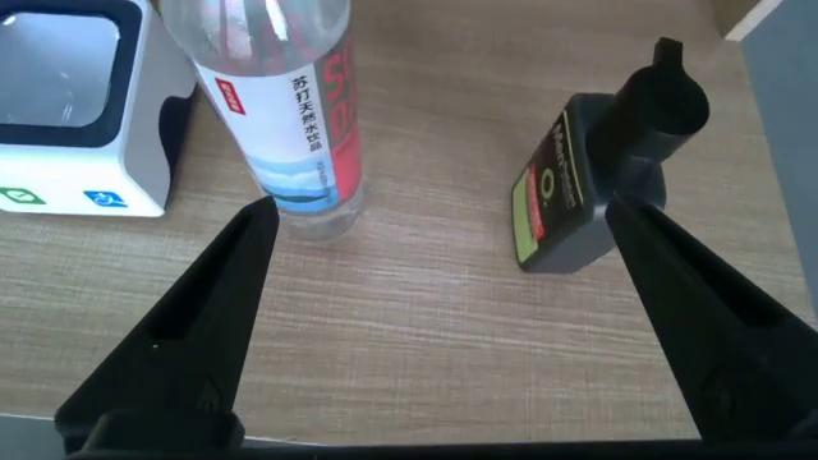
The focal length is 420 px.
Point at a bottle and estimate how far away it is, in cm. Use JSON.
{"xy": [617, 133], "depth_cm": 15.7}
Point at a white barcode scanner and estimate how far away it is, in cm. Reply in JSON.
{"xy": [97, 77], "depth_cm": 20.9}
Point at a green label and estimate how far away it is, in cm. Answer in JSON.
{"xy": [21, 196], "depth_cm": 22.0}
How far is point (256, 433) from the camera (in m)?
0.215
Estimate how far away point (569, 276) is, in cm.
25.8
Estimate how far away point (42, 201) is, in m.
0.225
